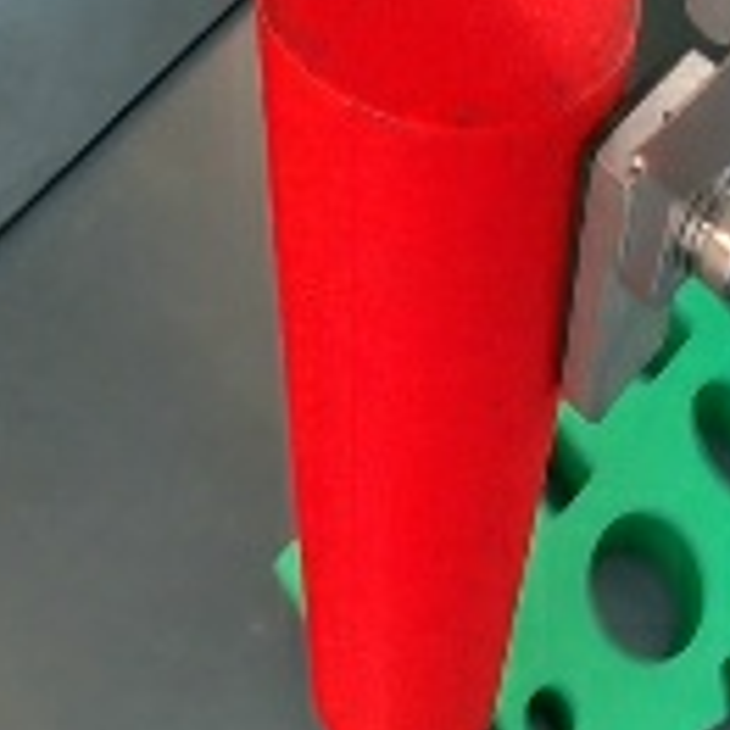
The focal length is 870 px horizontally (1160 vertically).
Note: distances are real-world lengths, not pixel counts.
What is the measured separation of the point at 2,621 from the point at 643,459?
1.055ft

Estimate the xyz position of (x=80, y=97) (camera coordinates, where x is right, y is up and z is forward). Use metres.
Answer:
(-0.165, 0.117, 0.528)

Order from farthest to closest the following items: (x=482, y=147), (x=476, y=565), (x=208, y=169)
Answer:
(x=208, y=169), (x=476, y=565), (x=482, y=147)

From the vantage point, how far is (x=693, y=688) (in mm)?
363

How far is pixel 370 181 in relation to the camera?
0.122 m

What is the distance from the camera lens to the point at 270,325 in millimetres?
492

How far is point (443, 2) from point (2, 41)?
44.8cm

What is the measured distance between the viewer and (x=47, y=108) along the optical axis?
521mm

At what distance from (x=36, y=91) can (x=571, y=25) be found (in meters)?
0.457

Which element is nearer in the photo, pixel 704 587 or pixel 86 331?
pixel 704 587

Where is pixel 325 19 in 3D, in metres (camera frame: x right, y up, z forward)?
(-0.005, 0.037, 0.126)

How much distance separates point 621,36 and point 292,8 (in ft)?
0.154

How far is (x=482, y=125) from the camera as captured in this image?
11.4 centimetres

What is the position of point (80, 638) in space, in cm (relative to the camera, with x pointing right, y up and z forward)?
(-14.0, -10.2, 44.2)

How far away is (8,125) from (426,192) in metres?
0.453

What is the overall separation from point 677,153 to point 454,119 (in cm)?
2.9

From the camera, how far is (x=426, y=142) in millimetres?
115

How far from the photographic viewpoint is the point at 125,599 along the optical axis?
0.447 metres

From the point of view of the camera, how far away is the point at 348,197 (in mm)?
126

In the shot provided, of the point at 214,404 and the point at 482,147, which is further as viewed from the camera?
the point at 214,404

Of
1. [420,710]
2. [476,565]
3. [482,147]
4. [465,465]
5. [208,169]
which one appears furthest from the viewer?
[208,169]

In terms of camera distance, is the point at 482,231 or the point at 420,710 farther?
the point at 420,710

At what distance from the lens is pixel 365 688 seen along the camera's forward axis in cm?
20.4
